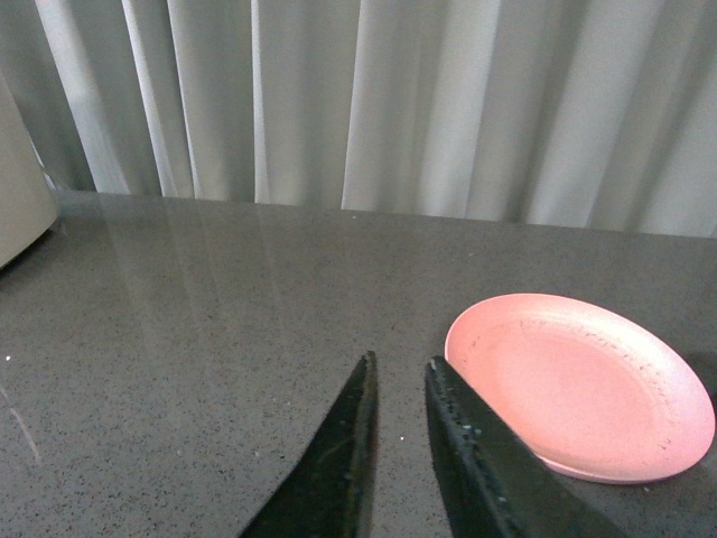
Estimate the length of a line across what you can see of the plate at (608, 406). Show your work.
True span ≈ 22.1 cm
Opposite edges: (499, 296), (676, 473)
Apparent span = sqrt((676 - 499)^2 + (473 - 296)^2) = 250 px
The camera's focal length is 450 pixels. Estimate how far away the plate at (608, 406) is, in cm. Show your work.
Depth = focal length * true span / apparent span = 450 * 22.1 / 250 = 39.8 cm
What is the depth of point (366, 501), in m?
0.074
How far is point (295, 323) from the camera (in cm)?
49.6
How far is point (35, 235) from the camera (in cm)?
62.3
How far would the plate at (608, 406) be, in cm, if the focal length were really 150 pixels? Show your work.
Depth = focal length * true span / apparent span = 150 * 22.1 / 250 = 13.3 cm
